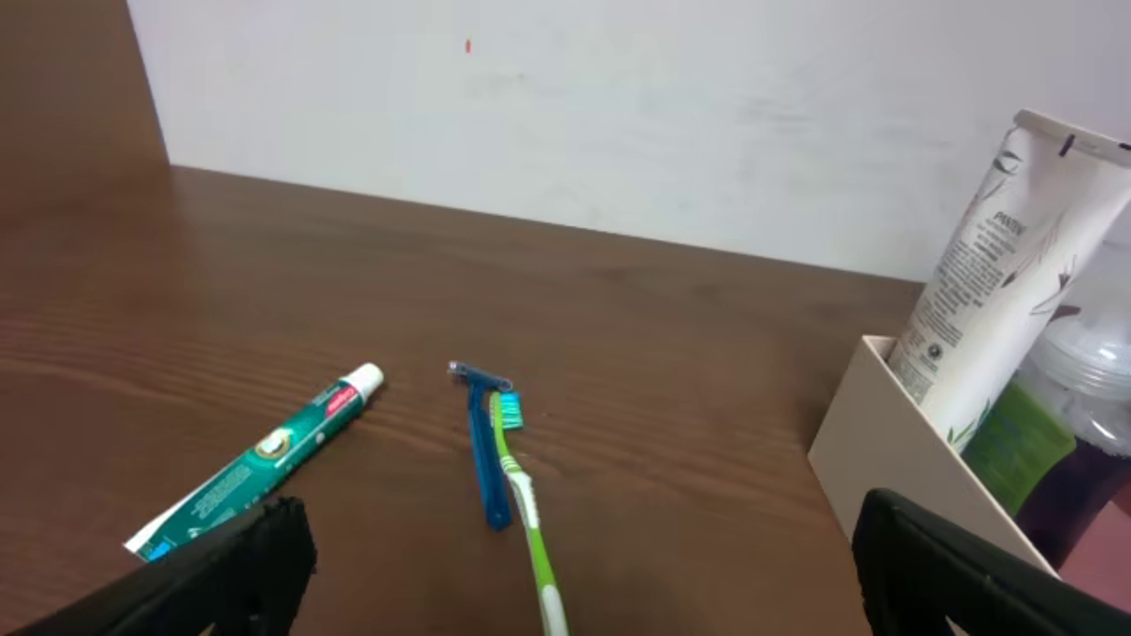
Operator: gripper aperture needed for the teal toothpaste tube at (250, 477), in centimetres? Digits only.
Robot: 2.4
Operator: Order the teal toothpaste tube at (250, 477) and the green toothbrush at (504, 400) by distance to the camera: which is closest?
Robot: teal toothpaste tube
Operator: How far is the white cap at (366, 377) from me, looking through this camera, in centimetres? Digits only.
Robot: 34.7
